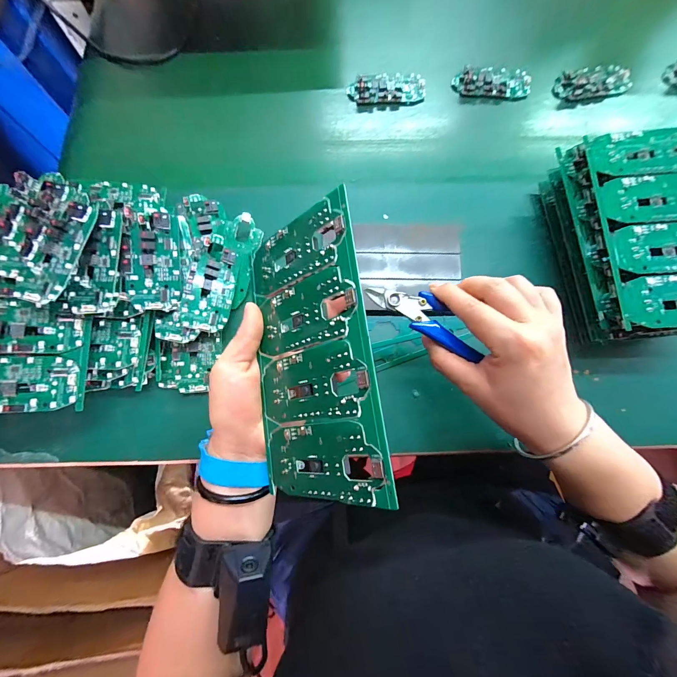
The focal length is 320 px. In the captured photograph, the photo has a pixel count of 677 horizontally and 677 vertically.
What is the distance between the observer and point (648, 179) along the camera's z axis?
28.8 centimetres

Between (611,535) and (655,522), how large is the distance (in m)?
0.036

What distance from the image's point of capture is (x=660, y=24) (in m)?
0.510

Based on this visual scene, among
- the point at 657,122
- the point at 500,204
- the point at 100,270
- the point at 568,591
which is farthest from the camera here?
the point at 657,122

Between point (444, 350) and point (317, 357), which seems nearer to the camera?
point (317, 357)

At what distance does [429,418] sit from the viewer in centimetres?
32.3

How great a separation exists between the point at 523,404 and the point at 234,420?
19.9cm

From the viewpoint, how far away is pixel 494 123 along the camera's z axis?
1.314ft

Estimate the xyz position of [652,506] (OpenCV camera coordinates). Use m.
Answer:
(0.229, 0.123, 0.235)

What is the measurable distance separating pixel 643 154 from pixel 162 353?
494 millimetres

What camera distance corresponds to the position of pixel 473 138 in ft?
1.281

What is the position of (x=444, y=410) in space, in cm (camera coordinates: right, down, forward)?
(10.5, 7.1, 31.9)

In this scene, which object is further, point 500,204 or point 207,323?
point 500,204

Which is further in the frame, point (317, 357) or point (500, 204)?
point (500, 204)

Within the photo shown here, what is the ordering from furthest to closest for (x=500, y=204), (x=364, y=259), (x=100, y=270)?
(x=500, y=204) → (x=364, y=259) → (x=100, y=270)

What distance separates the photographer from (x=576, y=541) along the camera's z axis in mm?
244

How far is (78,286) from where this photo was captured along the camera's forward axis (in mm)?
276

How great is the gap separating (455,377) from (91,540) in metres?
0.595

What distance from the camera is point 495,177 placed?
1.282ft

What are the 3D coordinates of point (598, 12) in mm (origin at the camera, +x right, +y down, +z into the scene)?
(414, -521, 513)

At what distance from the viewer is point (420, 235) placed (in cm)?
35.6

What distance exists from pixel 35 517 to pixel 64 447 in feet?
0.816

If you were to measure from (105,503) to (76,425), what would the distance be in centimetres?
35.2
